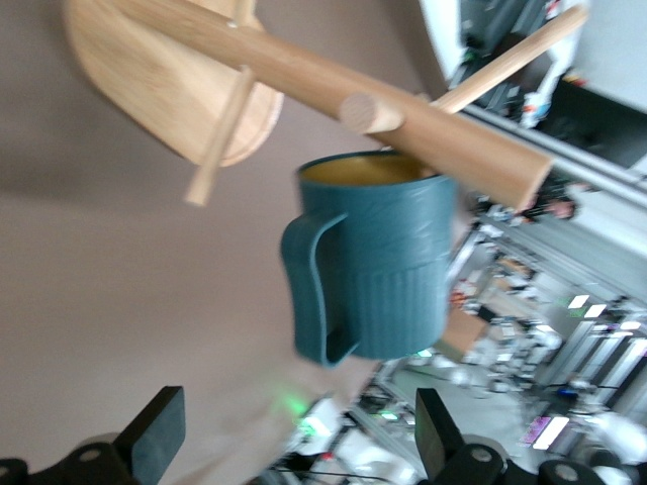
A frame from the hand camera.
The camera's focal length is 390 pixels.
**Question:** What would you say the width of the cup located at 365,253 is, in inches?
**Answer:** From the image, the width of the cup located at 365,253 is estimated at 3.2 inches.

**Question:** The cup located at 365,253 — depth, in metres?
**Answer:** The cup located at 365,253 is at a depth of 0.176 metres.

